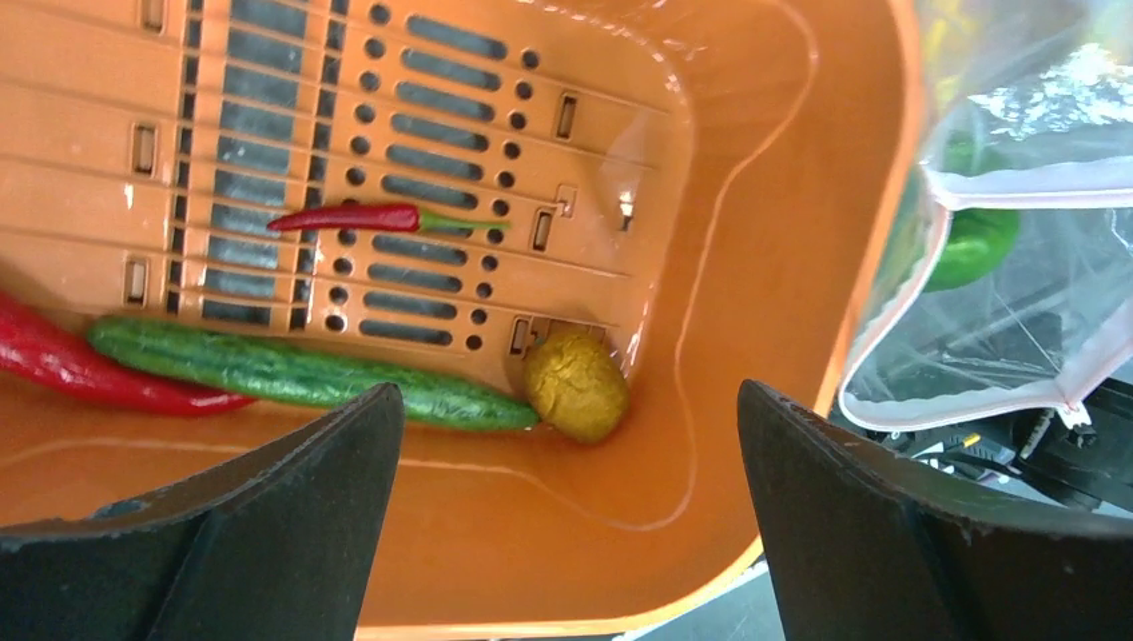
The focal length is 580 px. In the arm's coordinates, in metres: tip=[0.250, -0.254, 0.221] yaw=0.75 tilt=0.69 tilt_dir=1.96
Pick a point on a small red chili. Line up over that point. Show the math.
Small red chili: pixel (350, 218)
Spot straight below the gripper: (476, 277)
Error right in the image ≈ -0.063 m
Error up in the image ≈ 0.037 m
Image right, in the arm's axes = (cos(yaw), sin(yaw)) = (cos(0.75), sin(0.75)) = (0.732, 0.682)
Image up, in the arm's axes = (-sin(yaw), cos(yaw)) = (-0.682, 0.732)
Move = error right × image right + error up × image up = -0.063 × (0.732, 0.682) + 0.037 × (-0.682, 0.732) = (-0.071, -0.016) m
Goal = tip + move = (0.250, -0.254) + (-0.071, -0.016) = (0.179, -0.270) m
Distance to move = √((-0.071)² + (-0.016)²) = 0.073 m
Lined up before the move (within 0.02 m)? 0.073 ≥ 0.02, so no
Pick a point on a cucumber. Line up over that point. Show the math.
Cucumber: pixel (307, 375)
Spot straight below the gripper: (476, 277)
Error right in the image ≈ -0.089 m
Error up in the image ≈ -0.038 m
Image right, in the arm's axes = (cos(yaw), sin(yaw)) = (cos(0.75), sin(0.75)) = (0.732, 0.682)
Image up, in the arm's axes = (-sin(yaw), cos(yaw)) = (-0.682, 0.732)
Move = error right × image right + error up × image up = -0.089 × (0.732, 0.682) + (-0.038) × (-0.682, 0.732) = (-0.039, -0.089) m
Goal = tip + move = (0.250, -0.254) + (-0.039, -0.089) = (0.211, -0.343) m
Distance to move = √((-0.039)² + (-0.089)²) = 0.097 m
Lined up before the move (within 0.02 m)? 0.097 ≥ 0.02, so no
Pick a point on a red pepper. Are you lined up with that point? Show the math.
Red pepper: pixel (68, 365)
Spot straight below the gripper: (476, 277)
Error right in the image ≈ -0.188 m
Error up in the image ≈ -0.024 m
Image right, in the arm's axes = (cos(yaw), sin(yaw)) = (cos(0.75), sin(0.75)) = (0.732, 0.682)
Image up, in the arm's axes = (-sin(yaw), cos(yaw)) = (-0.682, 0.732)
Move = error right × image right + error up × image up = -0.188 × (0.732, 0.682) + (-0.024) × (-0.682, 0.732) = (-0.121, -0.146) m
Goal = tip + move = (0.250, -0.254) + (-0.121, -0.146) = (0.129, -0.400) m
Distance to move = √((-0.121)² + (-0.146)²) = 0.190 m
Lined up (within 0.02 m)? 0.190 ≥ 0.02, so no
